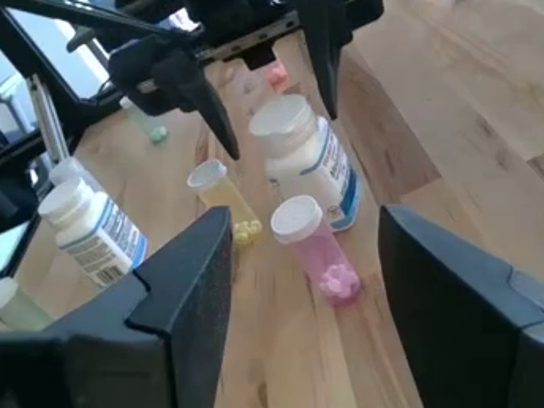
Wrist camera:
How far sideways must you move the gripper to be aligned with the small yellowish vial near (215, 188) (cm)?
left by 4 cm
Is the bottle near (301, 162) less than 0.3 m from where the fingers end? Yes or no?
yes
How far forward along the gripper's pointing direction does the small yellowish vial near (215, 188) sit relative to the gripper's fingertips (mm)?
about 208 mm
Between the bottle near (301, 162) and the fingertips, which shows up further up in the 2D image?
the bottle near (301, 162)
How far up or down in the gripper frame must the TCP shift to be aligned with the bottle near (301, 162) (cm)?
down by 6 cm
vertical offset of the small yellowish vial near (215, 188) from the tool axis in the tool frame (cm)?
down by 9 cm
